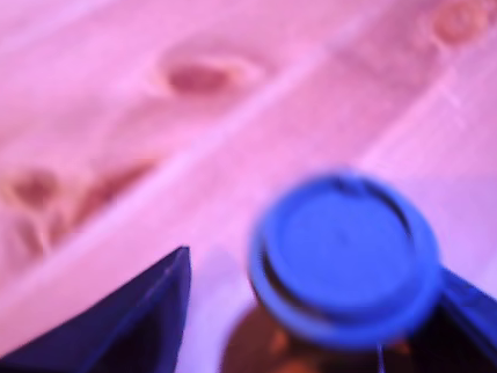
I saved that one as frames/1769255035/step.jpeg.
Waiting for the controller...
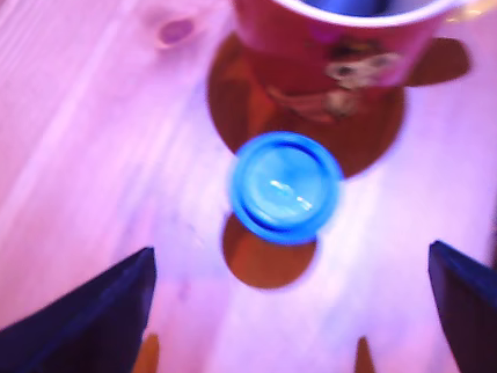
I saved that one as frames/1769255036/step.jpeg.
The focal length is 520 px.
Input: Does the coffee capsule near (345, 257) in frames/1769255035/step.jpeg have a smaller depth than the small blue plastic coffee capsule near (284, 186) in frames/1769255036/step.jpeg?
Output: Yes.
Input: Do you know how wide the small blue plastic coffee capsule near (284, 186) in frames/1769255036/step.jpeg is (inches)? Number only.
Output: 1.3
